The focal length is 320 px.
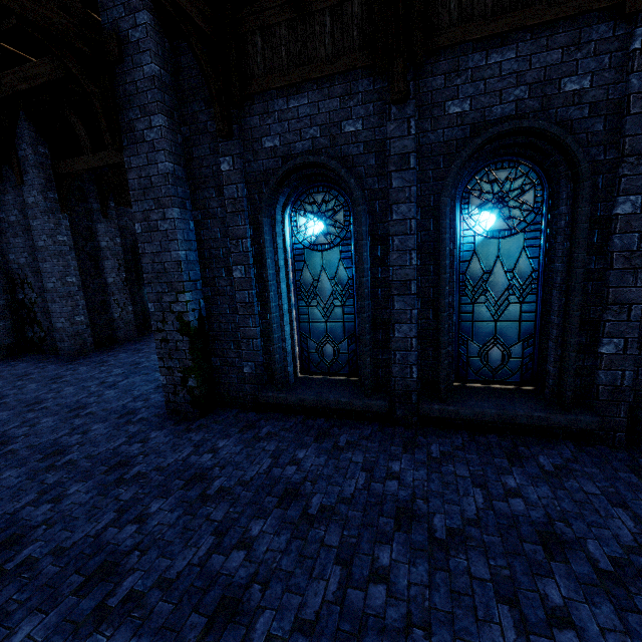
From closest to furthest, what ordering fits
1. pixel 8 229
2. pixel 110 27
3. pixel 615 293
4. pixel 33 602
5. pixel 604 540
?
pixel 33 602 → pixel 604 540 → pixel 615 293 → pixel 110 27 → pixel 8 229

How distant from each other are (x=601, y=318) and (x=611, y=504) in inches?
96.2

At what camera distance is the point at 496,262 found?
207 inches

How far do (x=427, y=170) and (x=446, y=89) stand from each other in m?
1.09

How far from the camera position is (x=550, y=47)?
4.23 meters

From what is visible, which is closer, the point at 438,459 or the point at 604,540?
the point at 604,540

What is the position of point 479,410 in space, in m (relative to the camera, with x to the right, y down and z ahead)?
(2.51, 1.42, 5.07)

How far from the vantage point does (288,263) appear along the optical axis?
6.25 metres

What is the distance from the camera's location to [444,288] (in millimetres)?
4949

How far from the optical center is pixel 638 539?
11.0 ft

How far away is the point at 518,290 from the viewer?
17.2 feet

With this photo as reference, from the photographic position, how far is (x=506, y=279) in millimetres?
5270

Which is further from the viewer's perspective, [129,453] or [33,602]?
[129,453]

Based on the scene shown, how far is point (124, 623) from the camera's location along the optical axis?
113 inches

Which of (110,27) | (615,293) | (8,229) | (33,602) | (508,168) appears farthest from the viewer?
(8,229)

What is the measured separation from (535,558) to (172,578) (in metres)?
3.67

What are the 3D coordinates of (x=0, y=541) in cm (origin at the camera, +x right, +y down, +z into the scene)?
(-386, 265, 386)

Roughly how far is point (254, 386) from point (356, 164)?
15.1 ft

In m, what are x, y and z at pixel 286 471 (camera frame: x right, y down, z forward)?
(-0.52, 2.25, 4.79)

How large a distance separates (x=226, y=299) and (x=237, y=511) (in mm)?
3820

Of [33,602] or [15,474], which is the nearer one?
[33,602]

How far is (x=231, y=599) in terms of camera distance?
302 centimetres

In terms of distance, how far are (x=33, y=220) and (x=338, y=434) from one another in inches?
517
